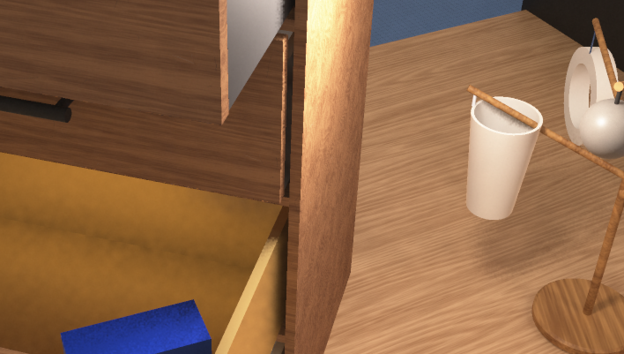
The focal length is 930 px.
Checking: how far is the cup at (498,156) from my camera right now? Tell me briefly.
The camera is separated from the cup at (498,156) by 914 millimetres.
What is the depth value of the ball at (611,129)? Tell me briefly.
In this image, the depth of the ball at (611,129) is roughly 747 millimetres.
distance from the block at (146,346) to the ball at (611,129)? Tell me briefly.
Measured in 3D, the distance from the block at (146,346) to the ball at (611,129) is 404 millimetres.
